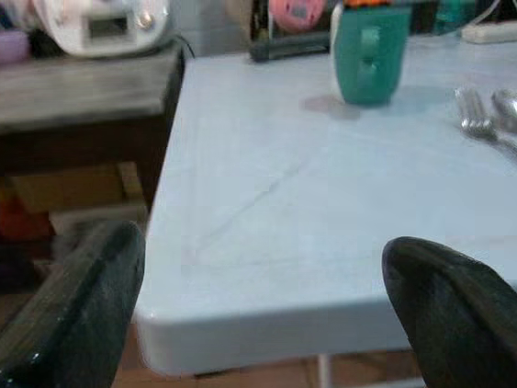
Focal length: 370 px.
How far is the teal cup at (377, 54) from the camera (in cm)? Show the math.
Physical span ≈ 7.4 cm
Endpoints: (333, 46), (402, 59)
Apparent span = √((402 − 333)² + (59 − 46)²) = 70 px
Depth = focal length × physical span ÷ apparent span = 370 × 7.4 ÷ 70 = 39.1 cm
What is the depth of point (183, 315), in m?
0.192
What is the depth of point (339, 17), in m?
0.393
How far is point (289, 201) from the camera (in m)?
0.262
